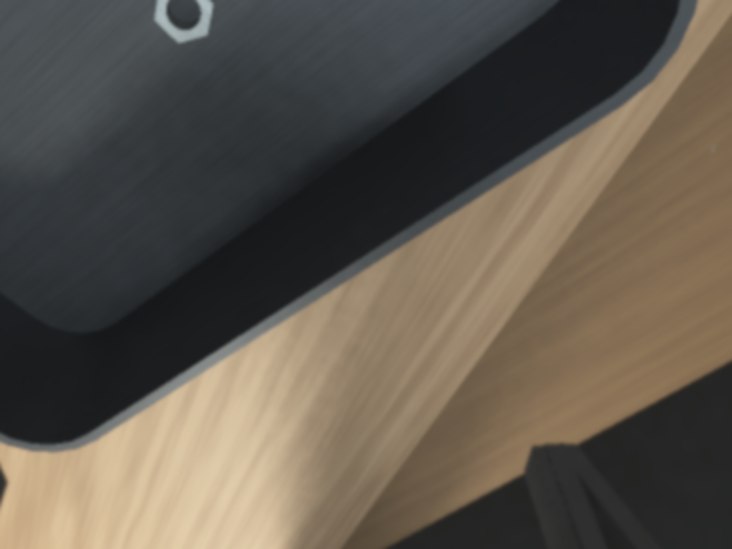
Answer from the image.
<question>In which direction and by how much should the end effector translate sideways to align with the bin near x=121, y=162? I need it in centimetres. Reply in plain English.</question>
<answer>The lateral offset of the bin near x=121, y=162 from the gripper fingertips is 5.5 cm to the left.</answer>
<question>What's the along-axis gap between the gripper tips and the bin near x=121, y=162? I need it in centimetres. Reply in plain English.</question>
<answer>The approach-axis offset between the TCP and the bin near x=121, y=162 is 16.5 cm.</answer>
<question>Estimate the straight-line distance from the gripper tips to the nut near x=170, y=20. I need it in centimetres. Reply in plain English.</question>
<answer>The nut near x=170, y=20 sits 16.3 cm from the gripper's fingertips.</answer>
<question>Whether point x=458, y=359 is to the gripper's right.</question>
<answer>Yes.</answer>
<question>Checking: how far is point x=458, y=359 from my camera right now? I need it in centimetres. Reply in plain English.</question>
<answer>Point x=458, y=359 lies at roughly 33.2 cm from the camera.</answer>
